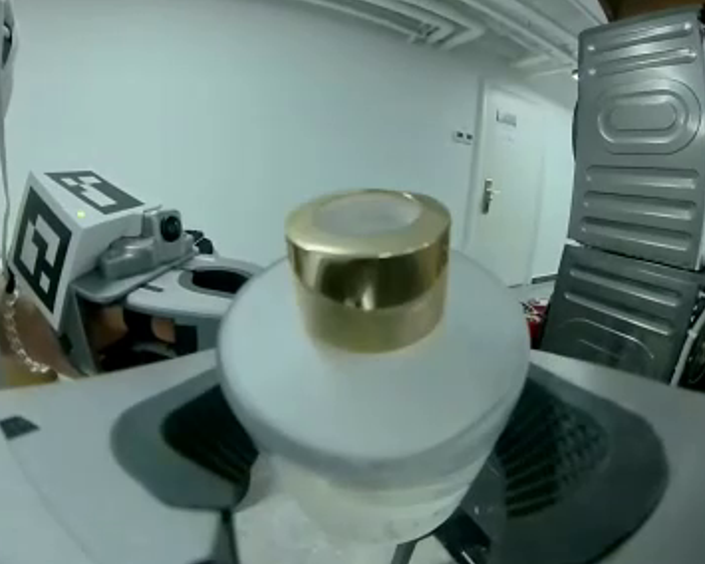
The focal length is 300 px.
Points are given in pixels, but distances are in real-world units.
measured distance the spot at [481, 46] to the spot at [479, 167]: 4 ft
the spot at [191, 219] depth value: 6 ft
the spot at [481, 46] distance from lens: 7 ft
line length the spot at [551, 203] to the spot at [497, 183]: 3 ft
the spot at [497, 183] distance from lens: 8 ft
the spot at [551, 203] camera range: 9 ft
